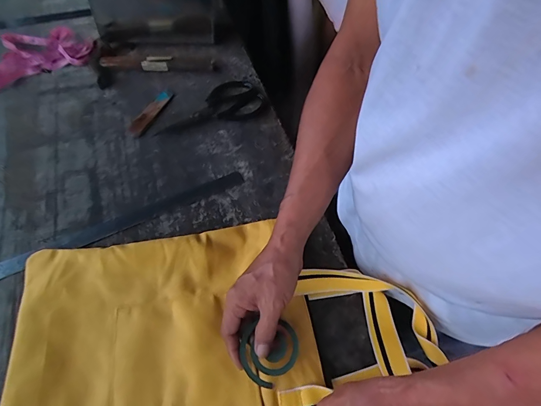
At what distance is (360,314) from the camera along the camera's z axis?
0.441 metres

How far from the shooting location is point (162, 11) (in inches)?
34.38

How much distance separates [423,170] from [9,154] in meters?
0.617

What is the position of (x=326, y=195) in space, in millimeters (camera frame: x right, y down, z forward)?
(67, -9, 391)

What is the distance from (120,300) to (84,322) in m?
0.045

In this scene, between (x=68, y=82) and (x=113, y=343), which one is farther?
(x=68, y=82)

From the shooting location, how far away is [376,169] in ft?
1.007

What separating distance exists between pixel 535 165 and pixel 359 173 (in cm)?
16.7

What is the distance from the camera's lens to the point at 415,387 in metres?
0.285

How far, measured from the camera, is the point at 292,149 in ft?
1.936

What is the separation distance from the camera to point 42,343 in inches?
15.02

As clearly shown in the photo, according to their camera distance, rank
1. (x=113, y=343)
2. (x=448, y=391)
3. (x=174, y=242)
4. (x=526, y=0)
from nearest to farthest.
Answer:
(x=526, y=0), (x=448, y=391), (x=113, y=343), (x=174, y=242)

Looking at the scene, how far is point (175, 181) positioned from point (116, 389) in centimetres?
29.8

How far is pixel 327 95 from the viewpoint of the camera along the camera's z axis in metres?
0.369

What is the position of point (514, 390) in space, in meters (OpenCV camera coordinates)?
(0.188, 0.145, 0.252)

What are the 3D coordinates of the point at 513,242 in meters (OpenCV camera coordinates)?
(0.167, 0.027, 0.225)

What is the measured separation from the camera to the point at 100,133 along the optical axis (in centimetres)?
58.9

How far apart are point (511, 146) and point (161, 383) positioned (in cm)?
40.1

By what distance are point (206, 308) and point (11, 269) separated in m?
0.277

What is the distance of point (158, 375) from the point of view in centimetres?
37.7

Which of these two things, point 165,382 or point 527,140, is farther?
point 165,382

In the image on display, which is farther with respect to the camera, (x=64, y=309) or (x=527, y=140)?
(x=64, y=309)

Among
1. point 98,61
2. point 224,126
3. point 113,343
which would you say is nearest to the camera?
point 113,343
